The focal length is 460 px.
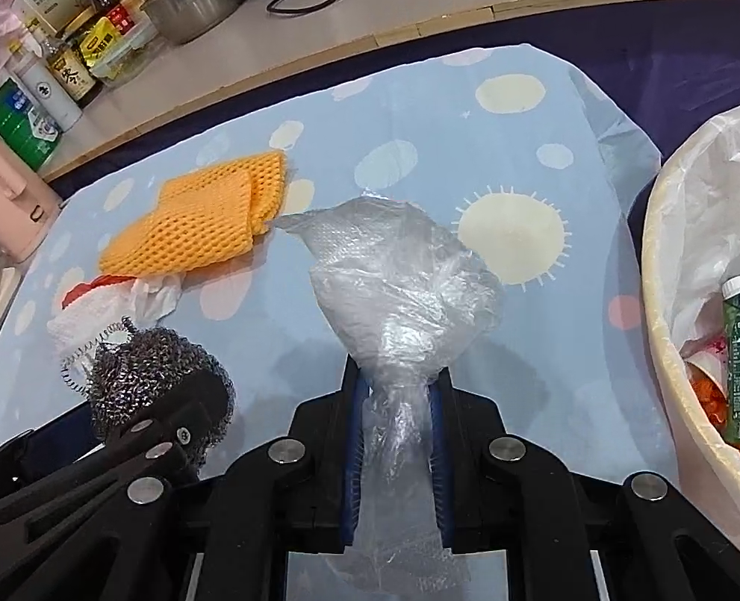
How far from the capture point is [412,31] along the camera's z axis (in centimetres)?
37.0

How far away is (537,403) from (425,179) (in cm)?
16.0

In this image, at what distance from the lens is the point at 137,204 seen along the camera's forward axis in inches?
17.53

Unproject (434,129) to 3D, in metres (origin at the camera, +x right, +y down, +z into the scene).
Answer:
(0.045, -0.122, 0.312)

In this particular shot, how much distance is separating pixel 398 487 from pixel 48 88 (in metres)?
0.991

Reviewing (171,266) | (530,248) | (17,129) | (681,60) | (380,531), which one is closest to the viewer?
(380,531)

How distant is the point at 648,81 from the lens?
0.435m

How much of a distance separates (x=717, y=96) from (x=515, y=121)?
1.264 feet

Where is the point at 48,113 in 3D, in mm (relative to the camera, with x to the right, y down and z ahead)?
(-663, -352, 716)

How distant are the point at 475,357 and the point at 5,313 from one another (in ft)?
2.281

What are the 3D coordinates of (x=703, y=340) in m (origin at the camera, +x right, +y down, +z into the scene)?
(0.277, 0.042, 0.315)

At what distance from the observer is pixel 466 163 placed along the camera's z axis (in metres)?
0.283

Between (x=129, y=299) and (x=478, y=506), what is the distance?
12.34 inches

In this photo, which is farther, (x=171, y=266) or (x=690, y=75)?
(x=690, y=75)

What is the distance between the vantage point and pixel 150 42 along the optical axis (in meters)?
0.723

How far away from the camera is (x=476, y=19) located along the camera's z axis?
34.6 centimetres

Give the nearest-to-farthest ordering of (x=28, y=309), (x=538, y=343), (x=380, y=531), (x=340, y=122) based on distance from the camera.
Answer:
(x=380, y=531) < (x=538, y=343) < (x=340, y=122) < (x=28, y=309)

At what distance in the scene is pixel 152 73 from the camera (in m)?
0.666

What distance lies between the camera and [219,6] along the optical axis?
25.56 inches

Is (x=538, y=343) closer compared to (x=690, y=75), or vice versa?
(x=538, y=343)

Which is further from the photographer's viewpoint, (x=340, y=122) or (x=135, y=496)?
(x=340, y=122)

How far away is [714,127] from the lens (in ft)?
0.607

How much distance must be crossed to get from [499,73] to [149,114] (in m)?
0.458
